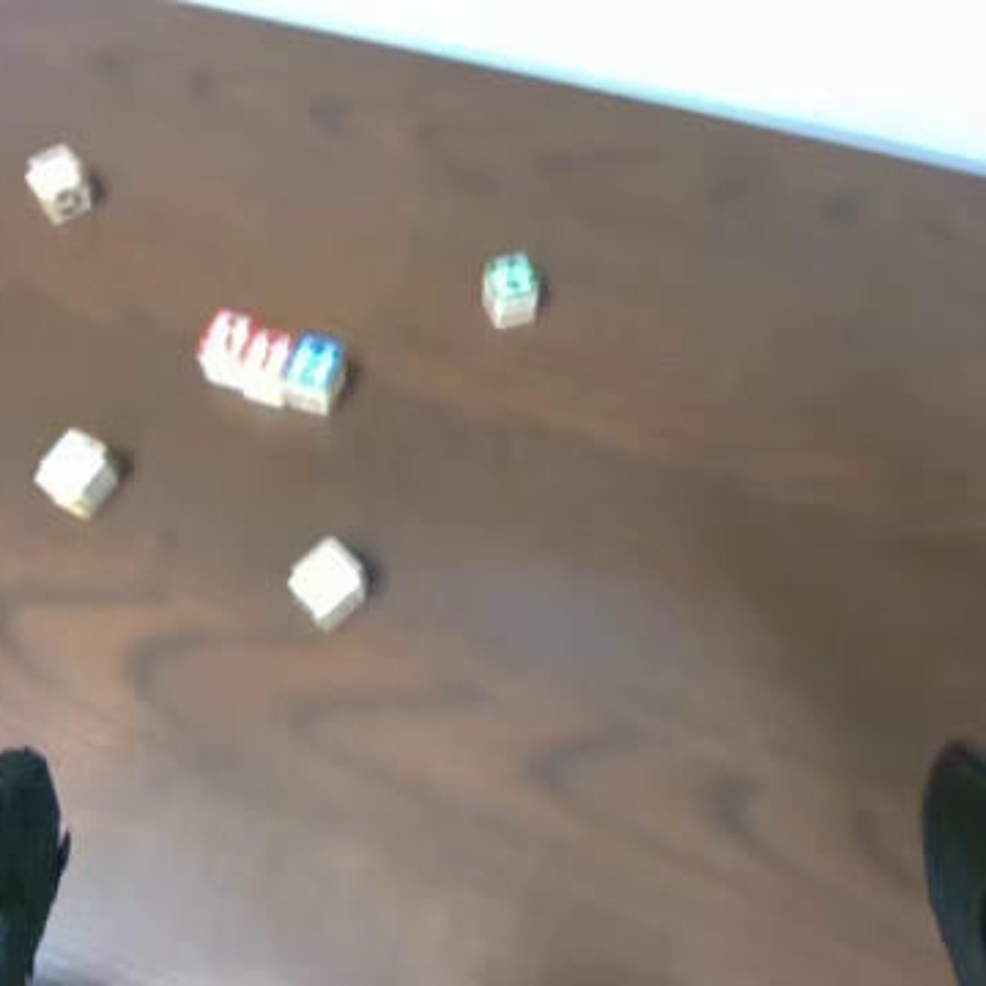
Please work out how wide the cube at <80, 466> is. (in m)
Answer:
0.043 metres
What's the depth to the cube at <80, 466>? (in m)
Answer:
0.533 metres
How wide should I open the fingers to get around the block at <330, 587>? (in m)
Answer:
0.040 metres
